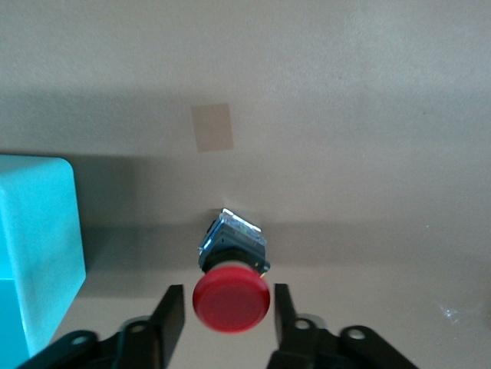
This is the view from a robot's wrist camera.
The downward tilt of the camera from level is 73 deg.
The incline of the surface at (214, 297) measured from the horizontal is 2 deg.
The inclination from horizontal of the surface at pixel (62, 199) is 85 deg.
